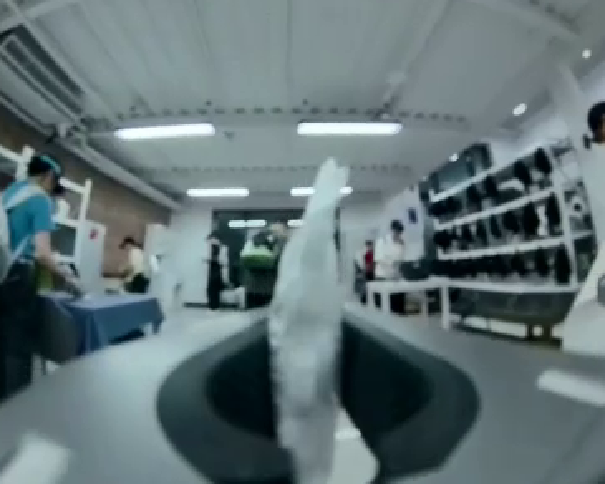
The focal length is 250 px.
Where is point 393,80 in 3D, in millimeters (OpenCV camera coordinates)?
(863, -1472, 1899)

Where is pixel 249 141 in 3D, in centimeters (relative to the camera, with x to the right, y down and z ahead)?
(-81.2, -148.2, 346.5)

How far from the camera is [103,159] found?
299.1 centimetres

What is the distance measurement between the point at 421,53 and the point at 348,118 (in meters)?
1.207

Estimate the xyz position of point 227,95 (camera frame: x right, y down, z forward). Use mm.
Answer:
(-849, -1591, 2365)

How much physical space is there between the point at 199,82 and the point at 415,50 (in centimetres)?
215.8

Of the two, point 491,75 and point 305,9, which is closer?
point 305,9

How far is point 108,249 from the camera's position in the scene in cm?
369.6

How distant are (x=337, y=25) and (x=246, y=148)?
2486 mm

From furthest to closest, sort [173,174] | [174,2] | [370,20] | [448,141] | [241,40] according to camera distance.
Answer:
[173,174], [448,141], [241,40], [370,20], [174,2]

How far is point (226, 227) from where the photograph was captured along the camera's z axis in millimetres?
5644

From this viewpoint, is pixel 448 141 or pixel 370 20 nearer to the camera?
pixel 370 20

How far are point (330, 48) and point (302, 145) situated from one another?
1.920m

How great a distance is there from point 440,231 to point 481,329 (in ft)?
4.421

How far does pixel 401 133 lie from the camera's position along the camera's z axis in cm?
331.0

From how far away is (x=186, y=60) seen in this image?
5.845ft

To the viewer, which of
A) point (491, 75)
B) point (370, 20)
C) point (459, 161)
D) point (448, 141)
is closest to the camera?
point (370, 20)

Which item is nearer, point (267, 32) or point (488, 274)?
point (267, 32)

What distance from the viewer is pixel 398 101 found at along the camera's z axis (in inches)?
99.98

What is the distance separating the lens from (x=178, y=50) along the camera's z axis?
5.422ft

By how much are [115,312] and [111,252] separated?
331.4 centimetres

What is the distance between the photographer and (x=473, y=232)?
2.585 meters

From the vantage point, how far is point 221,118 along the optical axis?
267.1 centimetres
